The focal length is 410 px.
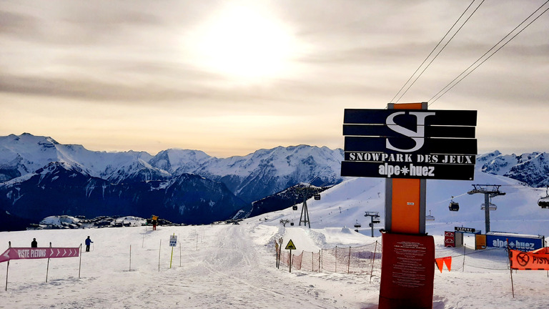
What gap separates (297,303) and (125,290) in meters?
9.22

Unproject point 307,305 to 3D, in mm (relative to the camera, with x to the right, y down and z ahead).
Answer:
(1542, 7169, 19656)

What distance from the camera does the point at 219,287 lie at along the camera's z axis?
2352 centimetres

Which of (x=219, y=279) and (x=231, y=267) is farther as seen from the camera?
(x=231, y=267)

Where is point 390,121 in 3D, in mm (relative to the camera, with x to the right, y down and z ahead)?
(5797, -1659, 20688)

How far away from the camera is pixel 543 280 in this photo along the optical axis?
23312 mm

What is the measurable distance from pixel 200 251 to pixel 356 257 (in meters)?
18.0

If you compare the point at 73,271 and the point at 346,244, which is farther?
the point at 346,244

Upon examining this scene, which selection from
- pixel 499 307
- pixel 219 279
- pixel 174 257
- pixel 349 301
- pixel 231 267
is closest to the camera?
pixel 499 307

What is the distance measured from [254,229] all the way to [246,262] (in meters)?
36.4

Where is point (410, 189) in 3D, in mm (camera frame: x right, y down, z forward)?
(6832, 1775, 20797)

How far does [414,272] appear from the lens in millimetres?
20141

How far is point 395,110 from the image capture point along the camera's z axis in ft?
67.8

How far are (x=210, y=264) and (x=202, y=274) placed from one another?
217 inches

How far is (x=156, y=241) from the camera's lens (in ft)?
178

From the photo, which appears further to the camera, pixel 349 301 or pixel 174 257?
pixel 174 257

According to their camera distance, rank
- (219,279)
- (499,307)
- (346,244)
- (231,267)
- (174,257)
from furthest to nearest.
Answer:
(346,244), (174,257), (231,267), (219,279), (499,307)

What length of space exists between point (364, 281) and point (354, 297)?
4839 millimetres

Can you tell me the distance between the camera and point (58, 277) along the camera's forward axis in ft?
86.8

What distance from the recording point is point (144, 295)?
20531 mm

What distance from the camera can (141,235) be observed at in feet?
194

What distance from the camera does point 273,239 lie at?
2189 inches

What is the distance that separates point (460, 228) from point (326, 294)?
4880 cm
